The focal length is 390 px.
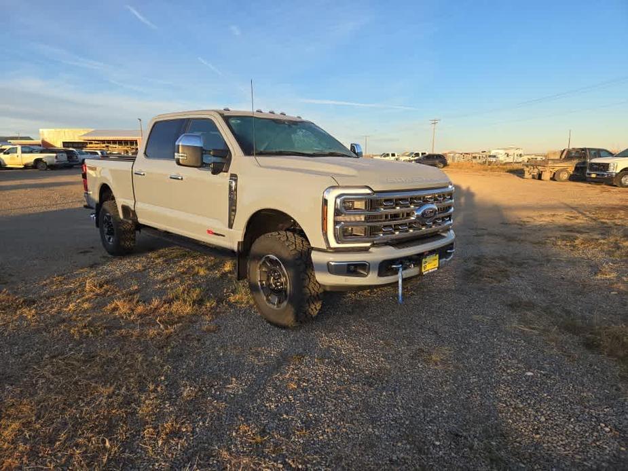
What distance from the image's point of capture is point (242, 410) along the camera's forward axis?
250 cm

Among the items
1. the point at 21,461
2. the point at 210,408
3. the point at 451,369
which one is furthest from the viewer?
the point at 451,369

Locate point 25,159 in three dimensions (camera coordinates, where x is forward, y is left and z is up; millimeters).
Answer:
(28812, 21449, 5627)

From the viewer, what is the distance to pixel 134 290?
466 cm

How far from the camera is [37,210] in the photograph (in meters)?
11.0

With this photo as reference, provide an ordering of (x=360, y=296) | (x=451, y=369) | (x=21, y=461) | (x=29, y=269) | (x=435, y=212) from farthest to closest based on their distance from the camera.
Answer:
(x=29, y=269)
(x=360, y=296)
(x=435, y=212)
(x=451, y=369)
(x=21, y=461)

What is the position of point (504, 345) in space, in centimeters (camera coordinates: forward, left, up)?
(341, -168, -97)

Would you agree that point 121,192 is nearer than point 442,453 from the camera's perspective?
No

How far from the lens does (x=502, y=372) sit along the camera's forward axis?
300 cm

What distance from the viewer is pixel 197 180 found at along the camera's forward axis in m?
4.38

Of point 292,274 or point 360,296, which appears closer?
point 292,274

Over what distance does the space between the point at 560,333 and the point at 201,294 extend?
373 centimetres

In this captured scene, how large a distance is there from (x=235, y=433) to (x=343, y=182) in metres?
1.97

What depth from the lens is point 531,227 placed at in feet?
29.9

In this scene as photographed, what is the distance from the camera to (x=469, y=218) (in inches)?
418

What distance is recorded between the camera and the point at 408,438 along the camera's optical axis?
2.28 meters

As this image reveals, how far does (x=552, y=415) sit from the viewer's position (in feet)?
8.19

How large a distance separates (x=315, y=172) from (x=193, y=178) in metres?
1.69

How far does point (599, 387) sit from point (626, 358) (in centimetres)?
63

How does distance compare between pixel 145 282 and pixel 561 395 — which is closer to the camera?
pixel 561 395

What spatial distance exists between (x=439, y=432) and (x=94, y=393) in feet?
7.39

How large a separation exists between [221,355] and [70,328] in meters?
1.55

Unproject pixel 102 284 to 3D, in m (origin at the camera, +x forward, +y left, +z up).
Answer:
(4.79, 2.61, -0.61)
